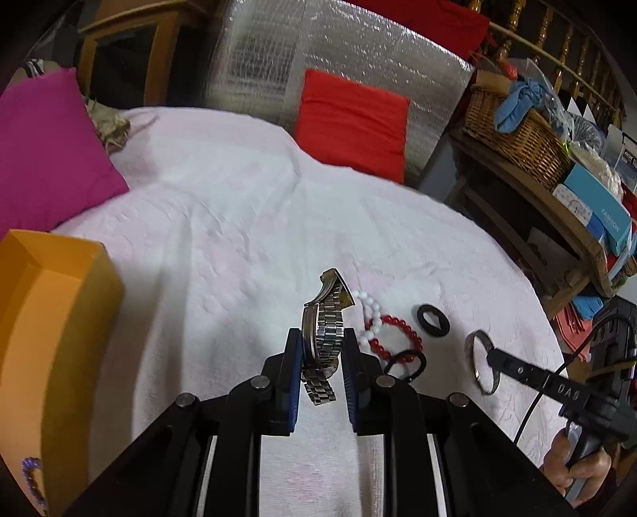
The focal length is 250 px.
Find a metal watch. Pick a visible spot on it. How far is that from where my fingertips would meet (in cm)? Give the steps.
Where the fingertips would meet: at (317, 336), depth ≈ 13.1 cm
Metal watch: at (321, 327), depth ≈ 11.2 cm
Forward = object depth - fingertip depth = 11.2 - 13.1 = -1.9 cm
Right of the fingertips ≈ 0.2 cm
Down from the fingertips ≈ -0.9 cm
Total distance = √(forward² + right² + down²) = √((-1.9)² + 0.2² + (-0.9)²) = 2.1 cm
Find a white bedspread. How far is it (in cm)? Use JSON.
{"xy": [229, 227], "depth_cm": 29.1}
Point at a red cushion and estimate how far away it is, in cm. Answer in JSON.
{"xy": [352, 124], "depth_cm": 67.0}
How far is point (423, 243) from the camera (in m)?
0.405
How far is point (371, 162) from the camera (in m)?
0.702
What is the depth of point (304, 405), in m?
0.174
